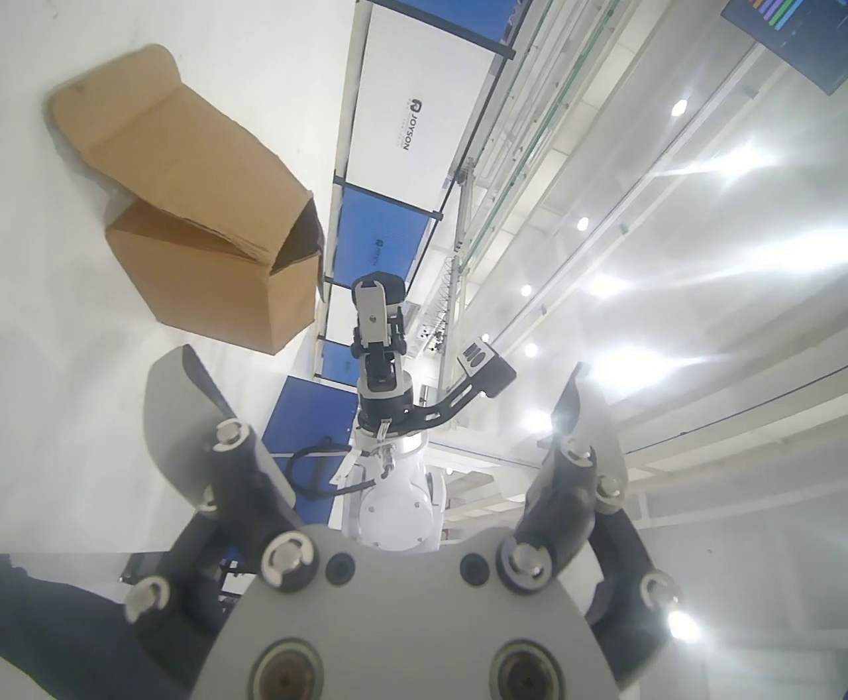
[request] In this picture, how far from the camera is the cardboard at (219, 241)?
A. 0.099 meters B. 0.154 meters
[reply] B
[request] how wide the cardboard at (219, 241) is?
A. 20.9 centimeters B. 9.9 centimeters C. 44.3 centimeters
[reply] B
